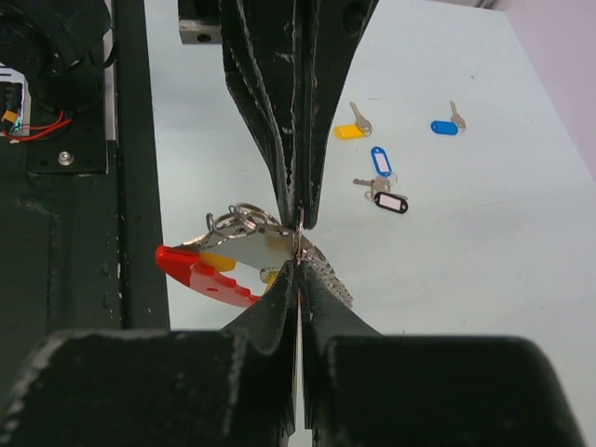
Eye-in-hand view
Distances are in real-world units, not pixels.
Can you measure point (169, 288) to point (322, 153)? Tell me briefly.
The Euclidean distance from point (169, 288) to point (322, 153) measures 28.0 cm.
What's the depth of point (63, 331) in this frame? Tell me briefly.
Point (63, 331) sits 32.2 cm from the camera.
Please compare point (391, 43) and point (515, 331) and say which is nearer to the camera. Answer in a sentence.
Of the two, point (391, 43) and point (515, 331), the one nearest the camera is point (515, 331).
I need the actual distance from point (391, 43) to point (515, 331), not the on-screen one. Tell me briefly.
Between point (391, 43) and point (515, 331), the distance is 47.8 cm.
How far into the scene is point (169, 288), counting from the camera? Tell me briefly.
The distance between the lens and point (169, 288) is 36.4 cm.
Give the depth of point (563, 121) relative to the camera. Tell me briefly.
Point (563, 121) appears at a camera distance of 65.1 cm.
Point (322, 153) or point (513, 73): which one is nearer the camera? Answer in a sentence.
Looking at point (322, 153) and point (513, 73), what sits nearer the lens is point (322, 153).
